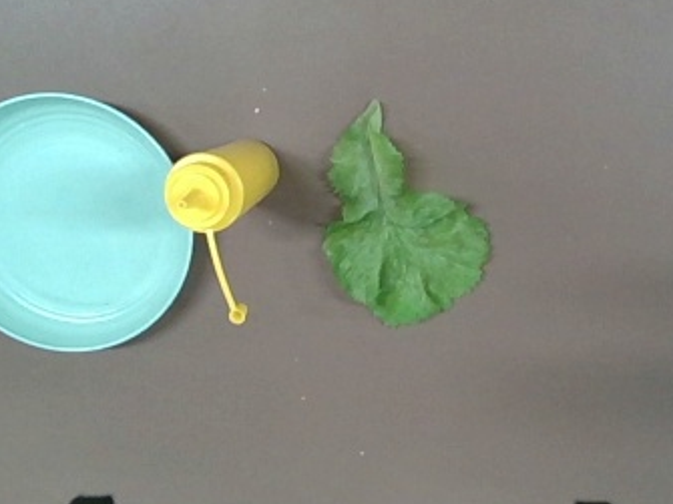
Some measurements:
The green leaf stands 1.9 cm high.
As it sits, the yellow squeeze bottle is 15.7 cm tall.
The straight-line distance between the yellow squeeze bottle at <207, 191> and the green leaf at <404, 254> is 19.4 cm.
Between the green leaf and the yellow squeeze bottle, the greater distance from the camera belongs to the green leaf.
